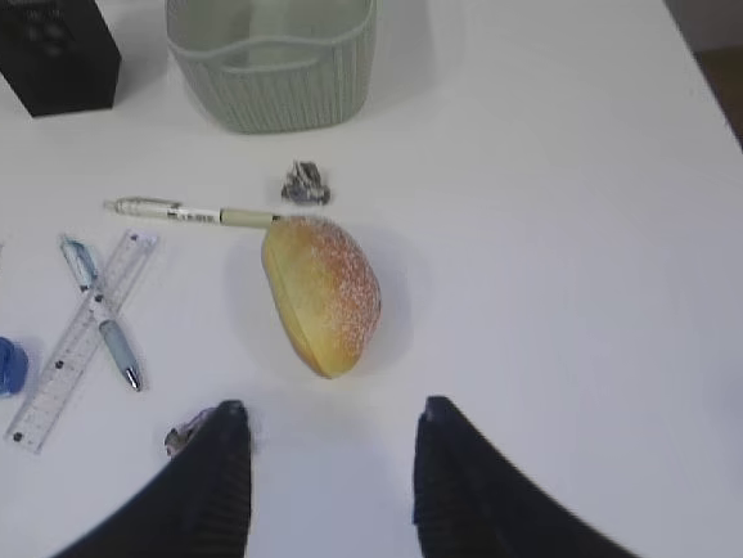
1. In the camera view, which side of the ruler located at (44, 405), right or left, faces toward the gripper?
Right
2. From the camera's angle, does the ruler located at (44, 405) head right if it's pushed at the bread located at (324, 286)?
Yes
